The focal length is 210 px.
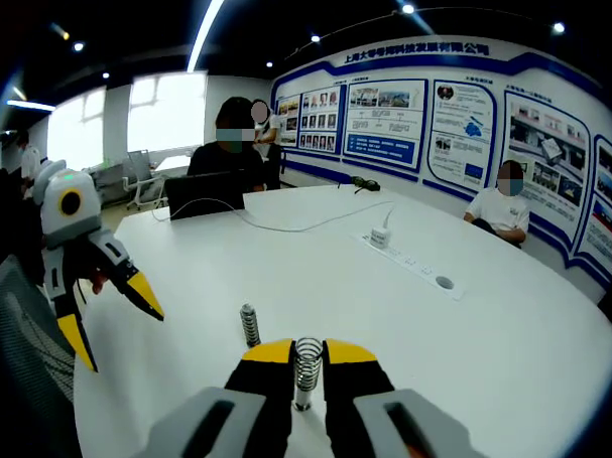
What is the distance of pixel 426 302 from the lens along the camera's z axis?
0.923ft

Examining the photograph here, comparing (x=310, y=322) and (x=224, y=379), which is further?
(x=310, y=322)

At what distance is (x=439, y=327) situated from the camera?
0.230 meters

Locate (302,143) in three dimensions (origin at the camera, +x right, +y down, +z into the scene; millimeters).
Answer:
(-58, -1530, 3573)

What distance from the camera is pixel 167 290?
0.873ft

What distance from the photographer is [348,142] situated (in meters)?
2.701

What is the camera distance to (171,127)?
11.035 feet

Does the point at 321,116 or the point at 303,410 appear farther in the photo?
the point at 321,116

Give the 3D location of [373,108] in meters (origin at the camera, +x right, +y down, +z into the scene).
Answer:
(0.813, -1.495, 2.206)

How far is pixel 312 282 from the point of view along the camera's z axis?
12.61 inches

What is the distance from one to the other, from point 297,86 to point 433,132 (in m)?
2.794

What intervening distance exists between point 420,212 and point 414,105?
1770 millimetres

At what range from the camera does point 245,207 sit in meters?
0.627

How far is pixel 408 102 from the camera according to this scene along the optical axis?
1.801 metres

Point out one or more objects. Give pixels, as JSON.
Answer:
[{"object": "spring", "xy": [307, 370]}]

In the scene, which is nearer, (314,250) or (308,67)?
(314,250)

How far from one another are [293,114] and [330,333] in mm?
4129

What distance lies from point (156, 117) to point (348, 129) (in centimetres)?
373.6
